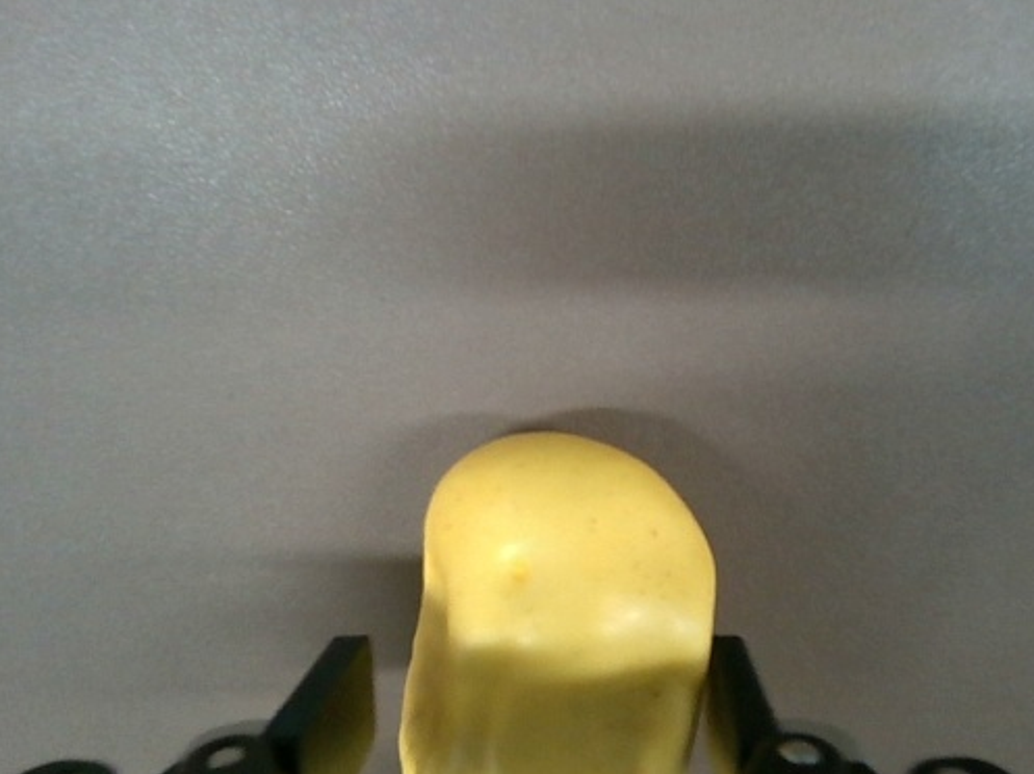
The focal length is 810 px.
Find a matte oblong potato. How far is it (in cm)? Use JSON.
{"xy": [562, 648], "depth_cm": 12.7}
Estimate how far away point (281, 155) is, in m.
0.147
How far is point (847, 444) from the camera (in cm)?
16.3
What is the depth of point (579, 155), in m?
0.147
